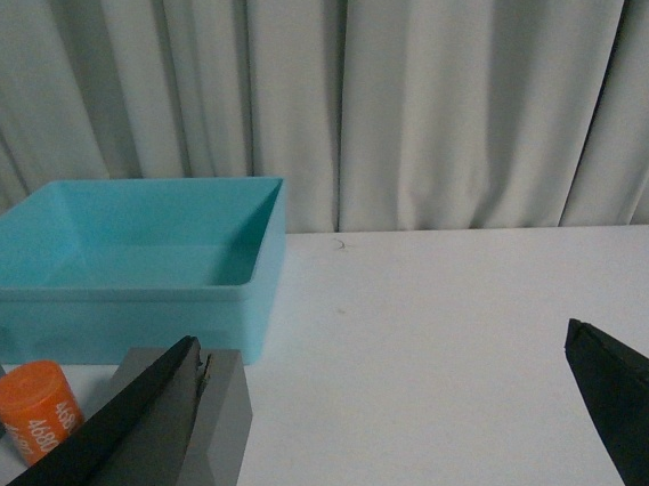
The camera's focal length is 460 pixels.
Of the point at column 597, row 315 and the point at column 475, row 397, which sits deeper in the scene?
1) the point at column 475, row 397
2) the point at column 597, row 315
2
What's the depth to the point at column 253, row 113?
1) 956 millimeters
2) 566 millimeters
2
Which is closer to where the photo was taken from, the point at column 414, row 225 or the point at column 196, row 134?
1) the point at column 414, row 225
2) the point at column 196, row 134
2
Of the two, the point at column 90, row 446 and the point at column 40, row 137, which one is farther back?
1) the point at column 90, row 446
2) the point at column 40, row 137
2
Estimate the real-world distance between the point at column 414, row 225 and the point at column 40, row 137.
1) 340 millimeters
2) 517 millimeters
2
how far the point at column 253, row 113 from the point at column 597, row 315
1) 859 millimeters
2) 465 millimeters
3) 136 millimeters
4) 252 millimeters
2
